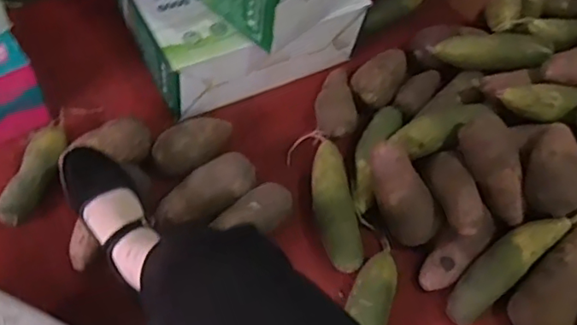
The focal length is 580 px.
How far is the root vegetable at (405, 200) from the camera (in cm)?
83.8
